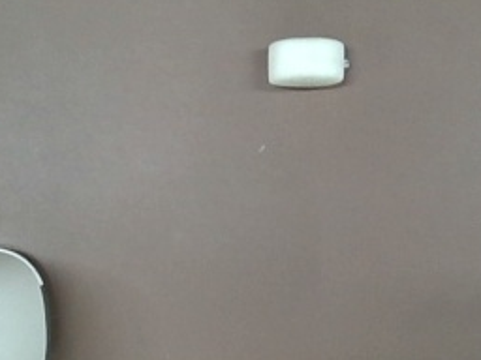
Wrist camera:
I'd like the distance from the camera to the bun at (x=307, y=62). Approx. 22.8 in.
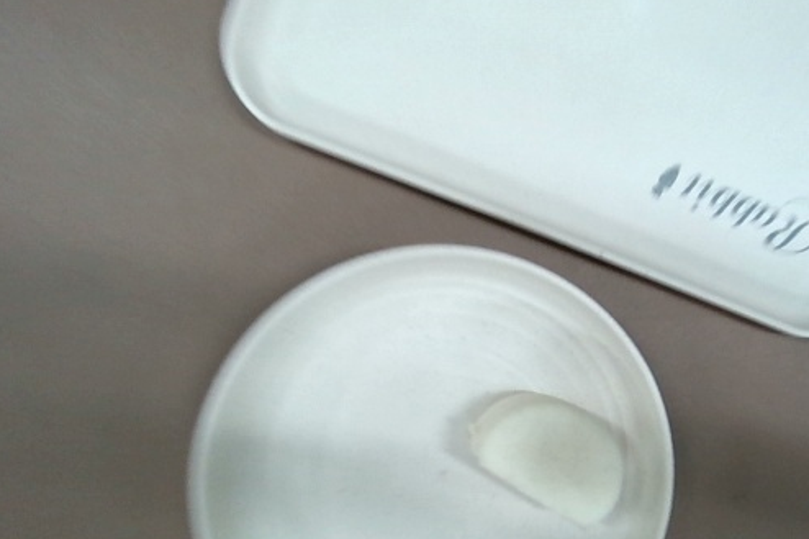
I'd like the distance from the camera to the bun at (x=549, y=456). Approx. 10.9 in.
